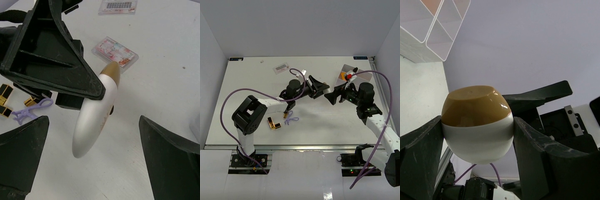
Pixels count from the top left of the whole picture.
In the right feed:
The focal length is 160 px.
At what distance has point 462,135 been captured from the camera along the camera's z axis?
4.64 inches

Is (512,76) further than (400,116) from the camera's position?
Yes

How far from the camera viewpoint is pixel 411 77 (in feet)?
1.137

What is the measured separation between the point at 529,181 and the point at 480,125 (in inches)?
1.87

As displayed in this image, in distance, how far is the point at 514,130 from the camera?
138mm

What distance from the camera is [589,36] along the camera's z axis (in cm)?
53.2

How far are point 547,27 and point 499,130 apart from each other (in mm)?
500

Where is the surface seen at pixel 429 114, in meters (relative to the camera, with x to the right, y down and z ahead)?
(-0.187, 0.038, 0.418)

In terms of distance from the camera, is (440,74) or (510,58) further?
(510,58)

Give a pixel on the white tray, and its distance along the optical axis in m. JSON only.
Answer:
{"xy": [400, 45], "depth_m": 0.274}

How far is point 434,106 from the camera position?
0.448m

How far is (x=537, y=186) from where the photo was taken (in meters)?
0.082

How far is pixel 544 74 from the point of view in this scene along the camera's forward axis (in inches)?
23.10

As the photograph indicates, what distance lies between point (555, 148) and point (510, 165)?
2.413 ft

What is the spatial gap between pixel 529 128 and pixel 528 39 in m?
0.489

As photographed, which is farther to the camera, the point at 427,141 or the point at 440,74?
the point at 440,74

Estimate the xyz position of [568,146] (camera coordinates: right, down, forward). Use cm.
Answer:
(8.6, 5.8, 21.3)

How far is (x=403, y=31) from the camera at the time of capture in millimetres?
227
